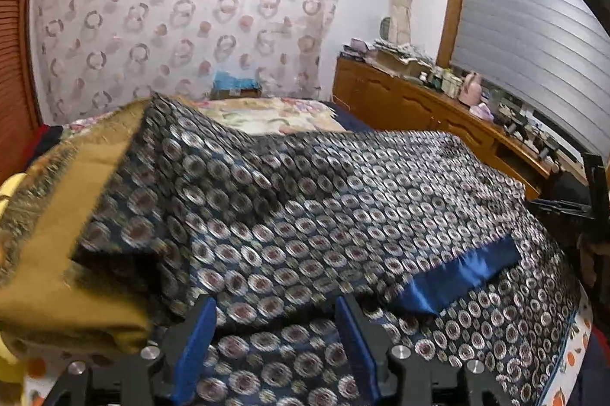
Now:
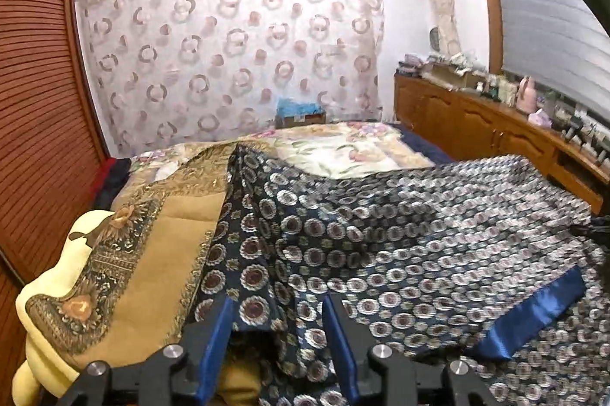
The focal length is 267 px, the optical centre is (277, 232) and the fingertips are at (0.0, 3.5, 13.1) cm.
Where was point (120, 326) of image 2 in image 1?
[24, 269]
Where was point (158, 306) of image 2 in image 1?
[59, 246]
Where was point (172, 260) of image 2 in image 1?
[78, 202]
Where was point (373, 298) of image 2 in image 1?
[280, 246]
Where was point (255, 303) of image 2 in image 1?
[139, 224]
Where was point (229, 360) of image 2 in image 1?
[117, 295]
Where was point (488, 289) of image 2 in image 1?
[408, 245]
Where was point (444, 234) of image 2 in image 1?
[362, 191]
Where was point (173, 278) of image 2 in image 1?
[76, 218]
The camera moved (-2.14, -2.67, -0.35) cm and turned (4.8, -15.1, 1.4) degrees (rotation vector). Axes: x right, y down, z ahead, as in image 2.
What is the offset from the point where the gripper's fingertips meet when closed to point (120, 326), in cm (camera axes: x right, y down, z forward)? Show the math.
Same point in image 1: (24, 269)
Lens distortion: too large to triangulate
Depth ≈ 15.6 cm
Right of the camera ≈ -11.1 cm
Down from the camera ≈ 6.7 cm
From the fingertips = (right, down, depth) − fingertips = (-11.1, 6.7, 15.6) − (0.0, 3.5, 13.1) = (-11.1, 3.2, 2.5) cm
Would the fingertips close on that exact spot? no
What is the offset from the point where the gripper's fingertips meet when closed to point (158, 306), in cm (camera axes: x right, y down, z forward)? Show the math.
Same point in image 1: (59, 246)
Lens distortion: too large to triangulate
Depth ≈ 16.3 cm
Right of the camera ≈ -8.0 cm
Down from the camera ≈ 5.0 cm
From the fingertips = (right, down, depth) − fingertips = (-8.0, 5.0, 16.3) − (0.0, 3.5, 13.1) = (-8.0, 1.5, 3.2) cm
Would the fingertips close on that exact spot? no
